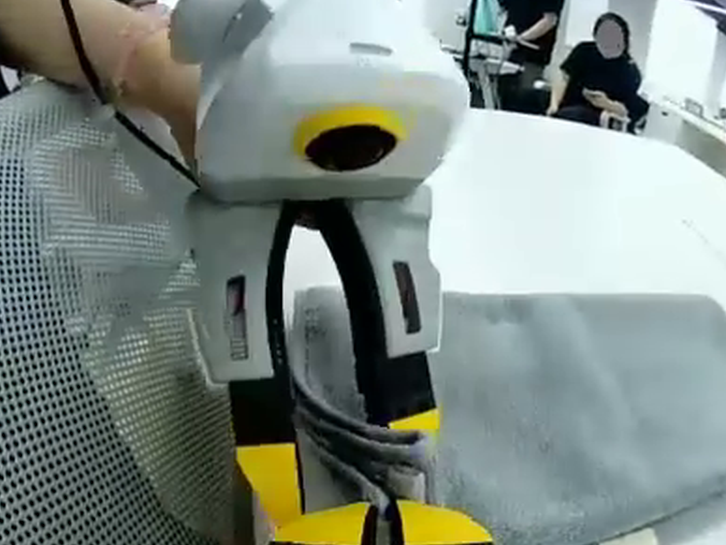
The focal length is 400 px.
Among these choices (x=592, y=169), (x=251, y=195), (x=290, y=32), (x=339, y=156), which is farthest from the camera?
(x=592, y=169)

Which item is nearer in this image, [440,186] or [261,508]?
[261,508]

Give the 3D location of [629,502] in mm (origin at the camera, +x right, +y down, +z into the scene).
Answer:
(139, 113, 144)

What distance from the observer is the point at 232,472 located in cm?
17.0

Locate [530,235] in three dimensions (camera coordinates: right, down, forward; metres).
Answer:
(0.161, -0.040, 0.360)

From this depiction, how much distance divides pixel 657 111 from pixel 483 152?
3.196 m

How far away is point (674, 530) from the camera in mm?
129

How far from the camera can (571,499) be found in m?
0.150

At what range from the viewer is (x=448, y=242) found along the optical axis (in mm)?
339

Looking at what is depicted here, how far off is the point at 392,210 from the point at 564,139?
70.5 centimetres

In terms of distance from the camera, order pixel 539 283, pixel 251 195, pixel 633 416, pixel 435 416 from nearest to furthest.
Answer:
pixel 251 195 < pixel 435 416 < pixel 633 416 < pixel 539 283

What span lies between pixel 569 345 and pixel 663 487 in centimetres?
11.3

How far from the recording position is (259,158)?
9.7cm

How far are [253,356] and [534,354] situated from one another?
180 millimetres

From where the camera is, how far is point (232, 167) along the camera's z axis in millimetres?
100

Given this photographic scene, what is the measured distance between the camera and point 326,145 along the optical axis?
9.2 centimetres

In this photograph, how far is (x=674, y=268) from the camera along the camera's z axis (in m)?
0.335

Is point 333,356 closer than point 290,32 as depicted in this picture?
No

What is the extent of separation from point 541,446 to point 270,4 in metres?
0.218

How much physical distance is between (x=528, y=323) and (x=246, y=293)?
197 millimetres

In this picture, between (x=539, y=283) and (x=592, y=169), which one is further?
(x=592, y=169)

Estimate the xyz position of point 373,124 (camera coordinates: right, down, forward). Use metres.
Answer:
(0.002, -0.034, 0.087)

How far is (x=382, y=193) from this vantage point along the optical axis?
136 mm
